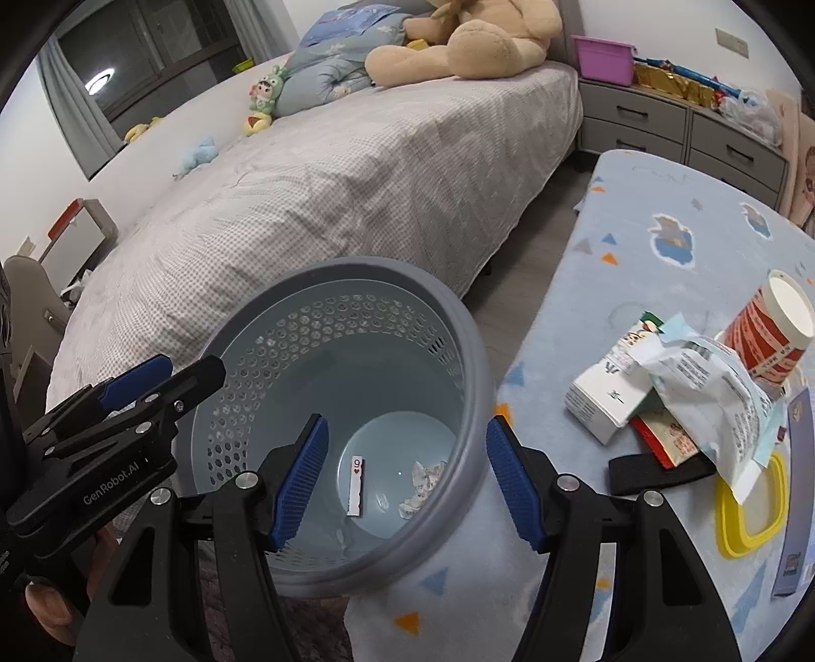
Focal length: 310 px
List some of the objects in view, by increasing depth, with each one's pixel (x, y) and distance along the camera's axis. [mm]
- white milk carton: [604, 397], 137 mm
- crumpled tissue: [424, 480], 350 mm
- gray plastic basket: [396, 367], 354 mm

